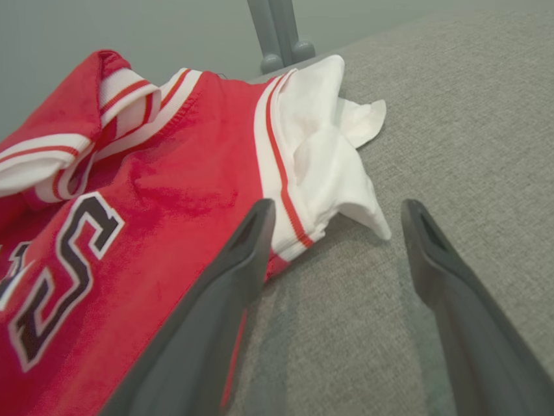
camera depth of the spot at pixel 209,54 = 50.6 cm.
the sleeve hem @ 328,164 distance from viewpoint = 13.3 cm.
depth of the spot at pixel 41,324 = 12.6 cm.
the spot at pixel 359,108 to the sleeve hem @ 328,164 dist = 6.9 cm.
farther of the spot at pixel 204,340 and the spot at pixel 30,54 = The spot at pixel 30,54.
